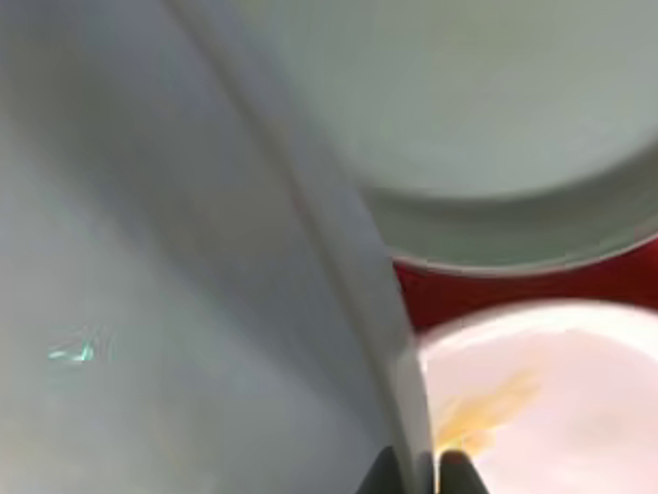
1. Check if the white plate near (600,447) is closer to camera than the pale mint green plate near (536,39).
no
2. Is the surface at (408,16) at less than 31 cm from the camera?
yes
3. camera to the surface at (574,95) distance pls
Report lengths in centimetres.
about 21.5 cm
4. Along the viewing direction, how far away is the surface at (583,290)? Report lengths in centimetres.
about 23.6 cm
5. How long would a straight line from the white plate near (600,447) to the pale mint green plate near (536,39) be? Report lengths in centimetres.
about 14.6 cm
